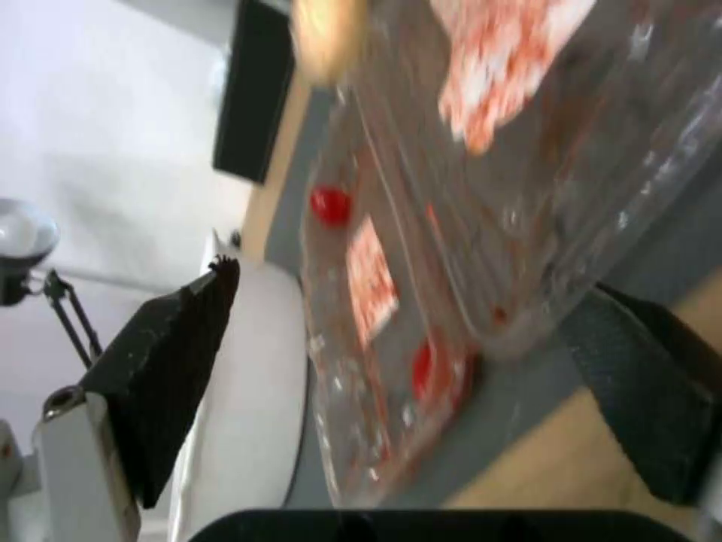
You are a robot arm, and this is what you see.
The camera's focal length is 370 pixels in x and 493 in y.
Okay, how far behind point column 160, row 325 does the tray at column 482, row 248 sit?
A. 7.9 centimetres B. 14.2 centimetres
A.
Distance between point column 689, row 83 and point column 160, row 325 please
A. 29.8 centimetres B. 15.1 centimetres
B.
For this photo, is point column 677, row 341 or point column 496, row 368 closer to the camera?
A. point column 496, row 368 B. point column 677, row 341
B.
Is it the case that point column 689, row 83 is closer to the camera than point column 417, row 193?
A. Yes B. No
A.
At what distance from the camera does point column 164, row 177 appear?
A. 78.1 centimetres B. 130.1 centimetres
A.
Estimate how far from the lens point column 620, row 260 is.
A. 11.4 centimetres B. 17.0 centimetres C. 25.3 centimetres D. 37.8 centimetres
A.
